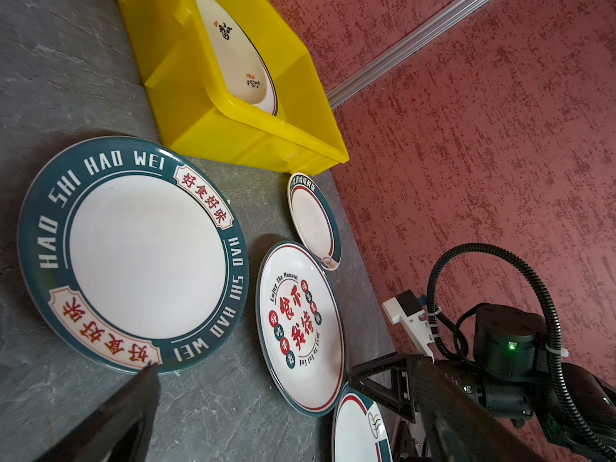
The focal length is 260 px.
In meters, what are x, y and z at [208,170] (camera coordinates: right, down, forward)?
(-0.122, -0.069, 0.306)

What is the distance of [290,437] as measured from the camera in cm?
27.9

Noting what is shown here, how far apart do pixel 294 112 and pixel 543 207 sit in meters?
0.585

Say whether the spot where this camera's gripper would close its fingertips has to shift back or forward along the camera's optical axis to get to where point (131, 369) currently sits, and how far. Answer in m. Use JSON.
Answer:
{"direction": "forward", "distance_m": 0.061}

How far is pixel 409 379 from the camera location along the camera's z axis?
0.304 meters

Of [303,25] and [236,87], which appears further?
[303,25]

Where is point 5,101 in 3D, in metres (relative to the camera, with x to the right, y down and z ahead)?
(-0.204, -0.082, 0.157)

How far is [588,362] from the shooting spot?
601mm

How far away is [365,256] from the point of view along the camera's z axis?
0.791 meters

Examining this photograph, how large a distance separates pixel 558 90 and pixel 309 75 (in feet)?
1.755

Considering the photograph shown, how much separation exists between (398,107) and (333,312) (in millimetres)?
576

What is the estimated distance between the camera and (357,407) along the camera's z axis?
405 mm

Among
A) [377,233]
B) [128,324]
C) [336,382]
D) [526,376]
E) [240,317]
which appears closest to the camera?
[128,324]

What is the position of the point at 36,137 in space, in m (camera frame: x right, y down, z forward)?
(-0.191, -0.062, 0.166)

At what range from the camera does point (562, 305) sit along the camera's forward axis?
61.3cm

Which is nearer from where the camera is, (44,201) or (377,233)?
(44,201)

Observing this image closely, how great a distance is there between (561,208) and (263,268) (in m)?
0.678

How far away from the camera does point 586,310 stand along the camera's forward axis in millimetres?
598

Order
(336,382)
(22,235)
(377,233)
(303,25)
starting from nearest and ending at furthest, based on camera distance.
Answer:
(22,235)
(336,382)
(303,25)
(377,233)

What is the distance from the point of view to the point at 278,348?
301mm

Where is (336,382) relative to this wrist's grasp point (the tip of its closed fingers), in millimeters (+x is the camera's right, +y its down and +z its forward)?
(45, 142, 262)

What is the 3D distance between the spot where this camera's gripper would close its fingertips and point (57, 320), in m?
0.137

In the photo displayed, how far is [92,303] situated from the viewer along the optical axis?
15.9cm

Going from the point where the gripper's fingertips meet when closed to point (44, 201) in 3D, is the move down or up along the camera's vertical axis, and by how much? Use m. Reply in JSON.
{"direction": "up", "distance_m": 0.067}

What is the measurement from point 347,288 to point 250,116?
1.318ft

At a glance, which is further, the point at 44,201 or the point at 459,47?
the point at 459,47

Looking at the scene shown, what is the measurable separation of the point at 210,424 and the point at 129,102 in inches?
11.27
